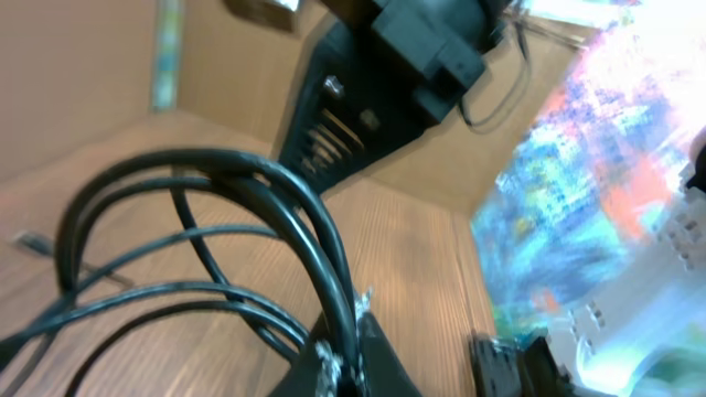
(1) Of the point at column 350, row 314 and the point at column 329, row 165, which has the smaller depth?
Solution: the point at column 350, row 314
(2) Given 200cm, is the point at column 651, row 205 nearer the camera than that?
Solution: yes
(3) What's the camera depth reading for the point at column 19, row 182, in centimeters?
Solution: approx. 52.6cm
(4) What's nearer the camera in this picture, the point at column 450, row 281 or the point at column 370, row 194?
Solution: the point at column 450, row 281
